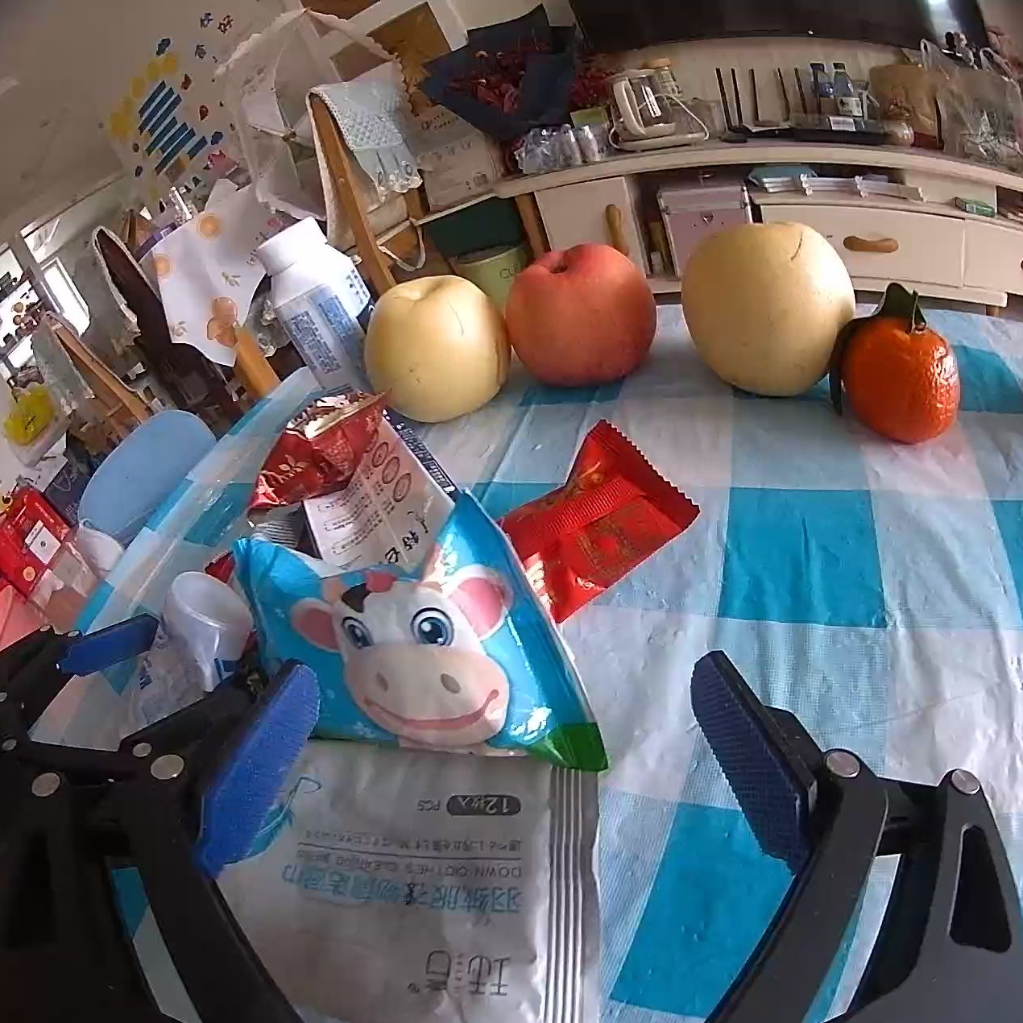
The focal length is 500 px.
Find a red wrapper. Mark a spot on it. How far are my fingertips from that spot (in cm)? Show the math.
Where the fingertips would meet: at (507, 662), depth: about 12.9 cm
Red wrapper: at (580, 536), depth: about 15.2 cm
Ahead = object depth - fingertip depth = 15.2 - 12.9 = 2.3 cm
Right of the fingertips: about 2.3 cm
Down from the fingertips: about -3.3 cm
Total distance = sqrt(ahead^2 + right^2 + down^2) = sqrt(2.3^2 + 2.3^2 + (-3.3)^2) = 4.6 cm
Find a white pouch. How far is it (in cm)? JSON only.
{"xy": [419, 896], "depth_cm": 9.7}
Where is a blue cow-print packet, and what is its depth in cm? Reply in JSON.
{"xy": [445, 652], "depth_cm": 10.3}
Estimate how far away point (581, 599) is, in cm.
15.7
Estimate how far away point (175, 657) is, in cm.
16.3
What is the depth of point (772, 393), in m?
0.19
